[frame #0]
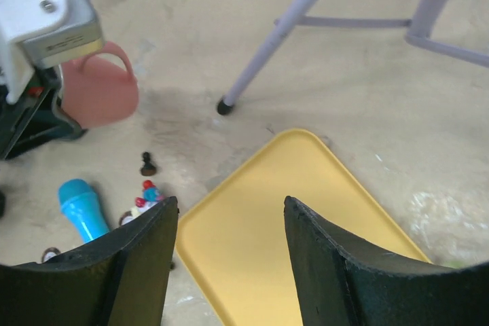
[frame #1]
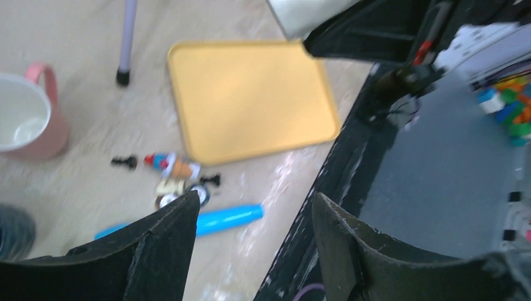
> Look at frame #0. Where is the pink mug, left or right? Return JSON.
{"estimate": "left"}
